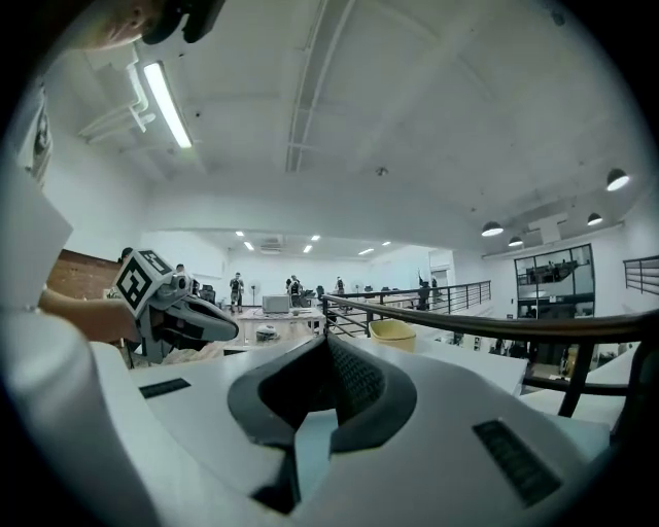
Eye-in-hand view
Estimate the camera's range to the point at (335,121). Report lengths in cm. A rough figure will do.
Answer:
It's about 187 centimeters away.
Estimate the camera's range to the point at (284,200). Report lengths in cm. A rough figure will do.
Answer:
It's about 277 centimeters away.
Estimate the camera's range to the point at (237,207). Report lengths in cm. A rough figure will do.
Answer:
It's about 255 centimeters away.
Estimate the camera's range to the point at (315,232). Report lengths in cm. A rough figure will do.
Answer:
It's about 290 centimeters away.
